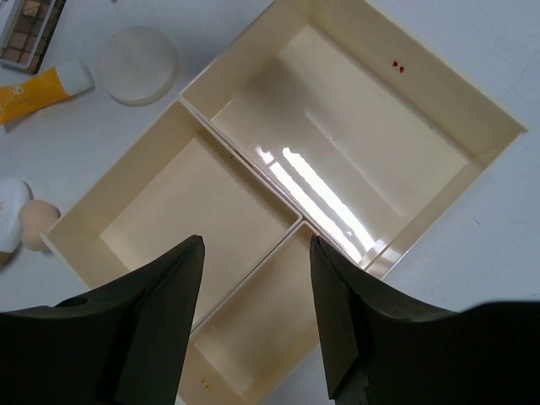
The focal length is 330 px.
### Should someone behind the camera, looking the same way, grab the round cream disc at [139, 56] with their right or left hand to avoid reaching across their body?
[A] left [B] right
A

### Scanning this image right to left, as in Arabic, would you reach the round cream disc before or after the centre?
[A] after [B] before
A

